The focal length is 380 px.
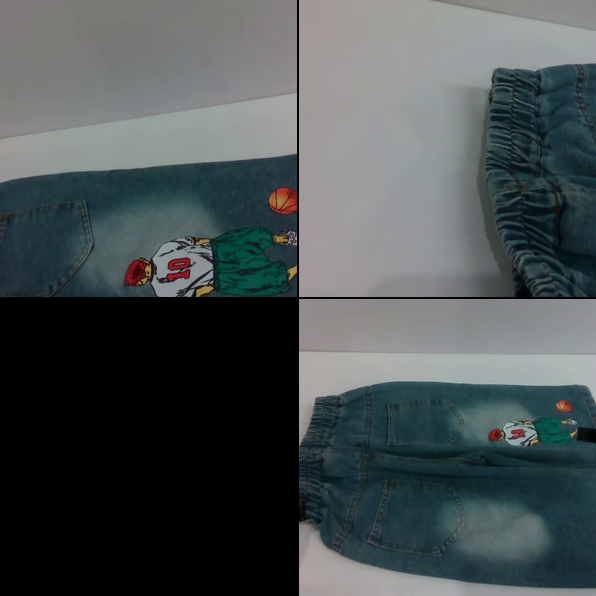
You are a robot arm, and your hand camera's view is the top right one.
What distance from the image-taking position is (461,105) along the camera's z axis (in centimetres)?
37.3

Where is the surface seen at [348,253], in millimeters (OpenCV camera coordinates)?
(-74, 79, 286)

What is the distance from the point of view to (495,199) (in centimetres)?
30.5

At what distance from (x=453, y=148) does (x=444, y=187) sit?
0.041 metres

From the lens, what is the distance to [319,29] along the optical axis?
15.90 inches

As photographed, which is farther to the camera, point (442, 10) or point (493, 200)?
point (442, 10)

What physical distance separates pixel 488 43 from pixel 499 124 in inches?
4.68

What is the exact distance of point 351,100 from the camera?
14.12 inches

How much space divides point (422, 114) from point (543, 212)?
14.5cm

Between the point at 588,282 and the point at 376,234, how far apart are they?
0.542 feet

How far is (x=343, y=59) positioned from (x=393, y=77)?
5.3 cm

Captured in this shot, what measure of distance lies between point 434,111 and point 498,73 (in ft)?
0.250

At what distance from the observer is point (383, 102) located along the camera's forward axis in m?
0.363

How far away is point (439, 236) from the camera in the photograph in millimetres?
304

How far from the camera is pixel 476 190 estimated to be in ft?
1.082

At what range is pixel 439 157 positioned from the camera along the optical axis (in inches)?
13.45

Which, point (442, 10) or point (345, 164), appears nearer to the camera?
point (345, 164)

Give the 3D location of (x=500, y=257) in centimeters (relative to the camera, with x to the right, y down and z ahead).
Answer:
(4.2, 8.8, 30.1)

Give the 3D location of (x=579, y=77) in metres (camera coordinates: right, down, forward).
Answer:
(0.140, -0.075, 0.397)

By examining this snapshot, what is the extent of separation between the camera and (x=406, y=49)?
0.401 m

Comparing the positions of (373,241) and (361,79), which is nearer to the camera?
(373,241)
